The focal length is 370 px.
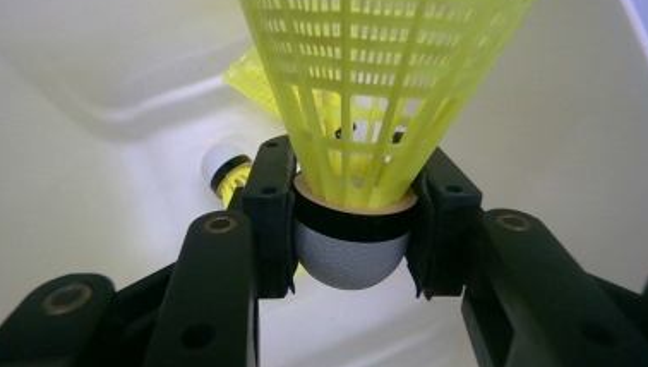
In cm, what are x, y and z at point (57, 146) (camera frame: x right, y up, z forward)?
(-15.4, 2.1, 21.0)

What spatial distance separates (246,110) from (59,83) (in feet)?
0.33

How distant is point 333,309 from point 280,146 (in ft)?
0.45

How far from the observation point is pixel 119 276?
20.7 cm

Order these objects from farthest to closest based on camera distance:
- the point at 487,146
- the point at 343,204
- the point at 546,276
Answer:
the point at 487,146 → the point at 343,204 → the point at 546,276

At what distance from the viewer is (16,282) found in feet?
0.67

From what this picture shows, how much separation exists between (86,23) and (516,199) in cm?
26.3

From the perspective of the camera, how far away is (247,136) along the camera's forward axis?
0.22 metres

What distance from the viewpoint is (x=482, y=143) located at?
24.2cm

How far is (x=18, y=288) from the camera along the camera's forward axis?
20.2 centimetres

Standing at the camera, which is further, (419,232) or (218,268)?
(419,232)

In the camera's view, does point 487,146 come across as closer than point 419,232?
No

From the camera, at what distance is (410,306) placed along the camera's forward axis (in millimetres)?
221

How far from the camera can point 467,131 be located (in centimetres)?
24.2

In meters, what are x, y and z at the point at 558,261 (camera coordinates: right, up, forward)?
(0.041, -0.014, 0.065)

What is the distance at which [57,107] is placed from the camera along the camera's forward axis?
20.6cm

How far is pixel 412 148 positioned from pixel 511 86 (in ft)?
0.68
